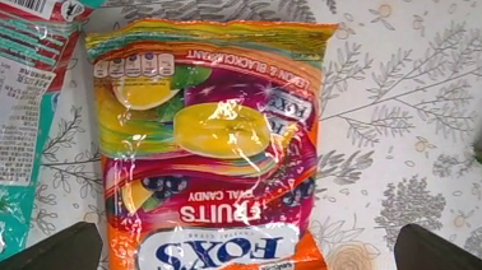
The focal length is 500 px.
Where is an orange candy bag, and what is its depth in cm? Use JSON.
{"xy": [208, 107], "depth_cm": 26.4}
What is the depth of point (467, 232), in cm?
38.0
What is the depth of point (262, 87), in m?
0.269
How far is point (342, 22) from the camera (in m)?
0.310
